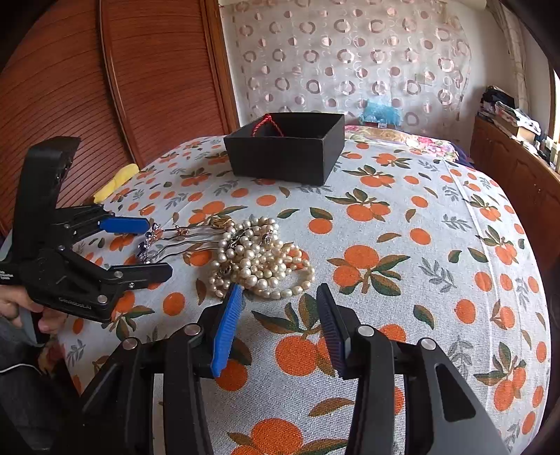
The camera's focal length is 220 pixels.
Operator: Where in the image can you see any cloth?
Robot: 420,245
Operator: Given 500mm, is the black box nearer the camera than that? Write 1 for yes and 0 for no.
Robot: 1
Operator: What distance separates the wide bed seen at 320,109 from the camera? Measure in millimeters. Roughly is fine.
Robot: wide bed not visible
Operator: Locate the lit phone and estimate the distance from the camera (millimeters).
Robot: no lit phone in this image
